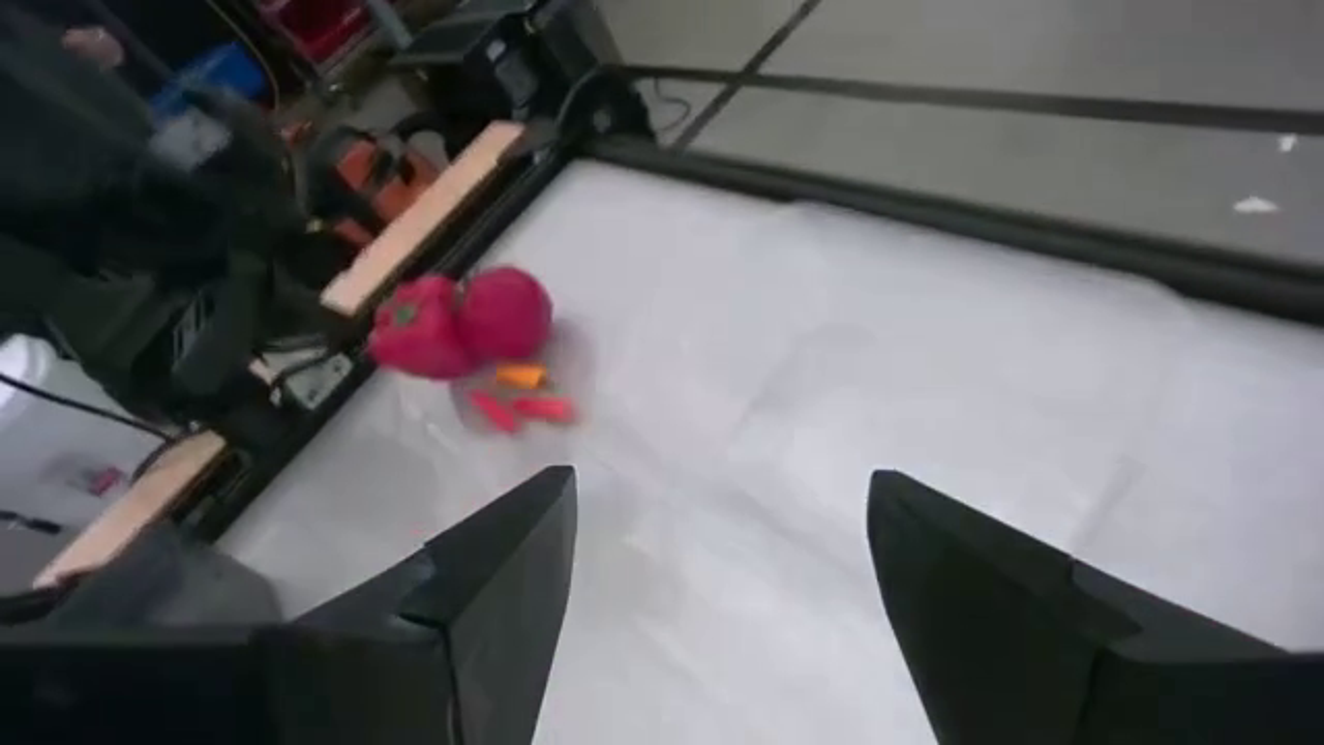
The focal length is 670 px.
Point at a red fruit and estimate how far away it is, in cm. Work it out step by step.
Position in the image: (503, 313)
Edge pixels: (458, 316), (551, 310)
Span in pixels = sqrt((551 - 458)^2 + (316 - 310)^2) = 93 px
Actual span ≈ 6.3 cm
Distance from the camera = focal length * actual span / span in pixels = 670 * 6.3 / 93 = 45.4 cm
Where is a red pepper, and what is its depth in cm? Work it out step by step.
Position in the image: (416, 344)
Edge pixels: (402, 285), (429, 378)
Span in pixels = sqrt((429 - 402)^2 + (378 - 285)^2) = 97 px
Actual span ≈ 6.9 cm
Distance from the camera = focal length * actual span / span in pixels = 670 * 6.9 / 97 = 47.7 cm
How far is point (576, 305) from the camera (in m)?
0.510
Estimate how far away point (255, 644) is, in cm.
3.5
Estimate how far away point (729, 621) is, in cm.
32.1
